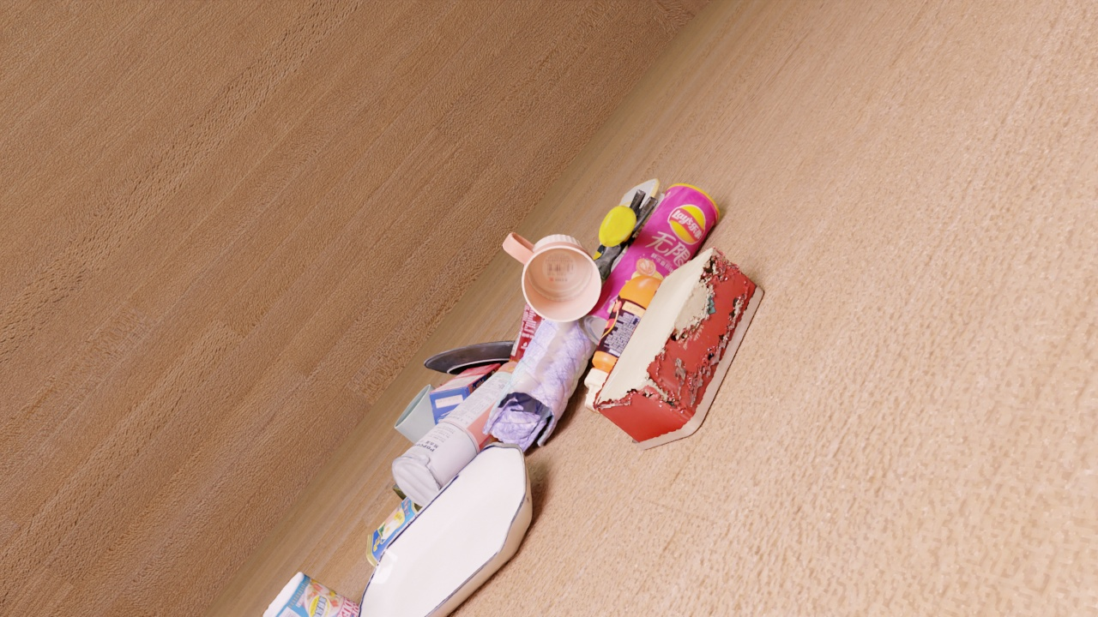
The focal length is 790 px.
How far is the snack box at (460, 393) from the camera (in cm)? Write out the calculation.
Edge pixels: (433, 420), (500, 364)
Actual size across the line of sight ~ 12.5 cm
Size in the image = sqrt((500 - 433)**2 + (420 - 364)**2) = 87 px
Distance = focal length * actual size / size in the image = 790 * 12.5 / 87 = 113.5 cm
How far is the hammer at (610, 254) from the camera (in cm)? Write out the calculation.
Edge pixels: (657, 180), (598, 269)
Actual size across the line of sight ~ 12.4 cm
Size in the image = sqrt((657 - 598)**2 + (269 - 180)**2) = 107 px
Distance = focal length * actual size / size in the image = 790 * 12.4 / 107 = 91.6 cm
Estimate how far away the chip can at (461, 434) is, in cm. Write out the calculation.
Edge pixels: (392, 472), (516, 363)
Actual size across the line of sight ~ 20.3 cm
Size in the image = sqrt((516 - 392)**2 + (472 - 363)**2) = 165 px
Distance = focal length * actual size / size in the image = 790 * 20.3 / 165 = 97.2 cm
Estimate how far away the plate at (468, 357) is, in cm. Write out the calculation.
Edge pixels: (423, 365), (513, 344)
Actual size across the line of sight ~ 14.6 cm
Size in the image = sqrt((513 - 423)**2 + (365 - 344)**2) = 92 px
Distance = focal length * actual size / size in the image = 790 * 14.6 / 92 = 125.4 cm
